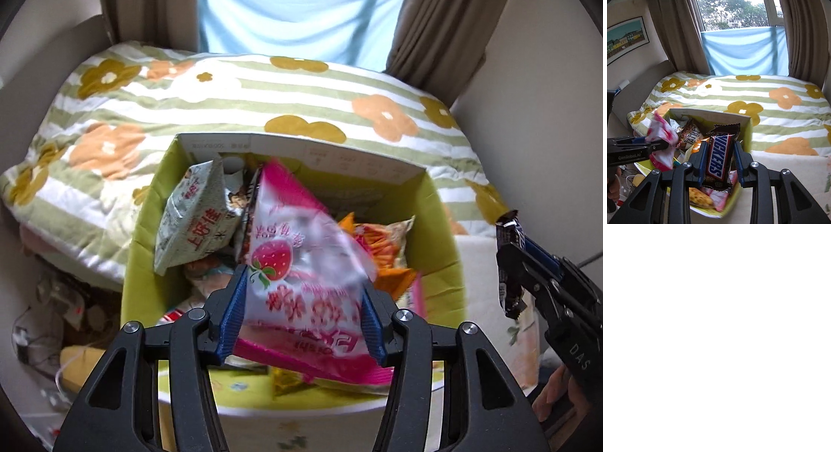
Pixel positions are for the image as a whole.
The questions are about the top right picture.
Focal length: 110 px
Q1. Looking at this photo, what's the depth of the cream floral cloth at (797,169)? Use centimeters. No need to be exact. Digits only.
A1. 23

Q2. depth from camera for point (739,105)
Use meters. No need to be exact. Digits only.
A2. 0.78

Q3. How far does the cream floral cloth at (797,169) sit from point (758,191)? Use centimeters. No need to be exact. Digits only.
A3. 31

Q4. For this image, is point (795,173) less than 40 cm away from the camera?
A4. Yes.

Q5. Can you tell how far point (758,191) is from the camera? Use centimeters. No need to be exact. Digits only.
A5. 5

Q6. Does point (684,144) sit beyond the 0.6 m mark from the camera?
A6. No.

